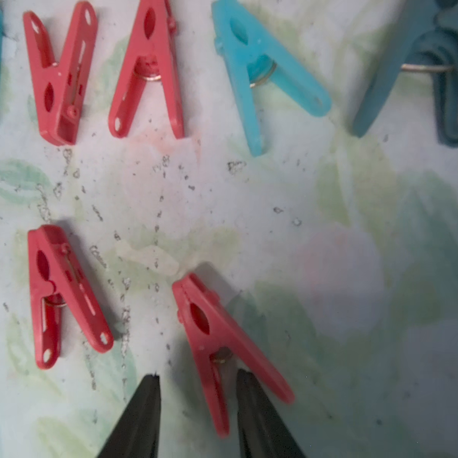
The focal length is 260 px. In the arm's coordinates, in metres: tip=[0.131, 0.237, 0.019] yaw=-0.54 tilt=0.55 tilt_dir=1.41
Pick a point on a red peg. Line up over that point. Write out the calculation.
Red peg: at (215, 333)
Where the gripper would land: (193, 384)
Offset right in the image ≈ 0.008 m
Offset up in the image ≈ 0.019 m
Image right, in the arm's axes = (cos(yaw), sin(yaw)) = (cos(-0.54), sin(-0.54)) = (0.858, -0.514)
Image up, in the arm's axes = (-sin(yaw), cos(yaw)) = (0.514, 0.858)
Move = offset right × image right + offset up × image up = 0.008 × (0.858, -0.514) + 0.019 × (0.514, 0.858) = (0.017, 0.012) m
Target = tip + move = (0.131, 0.237) + (0.017, 0.012) = (0.148, 0.249) m
Distance to move = √(0.017² + 0.012²) = 0.021 m
Lined up before moving (within 0.02 m)? 0.021 ≥ 0.02, so no
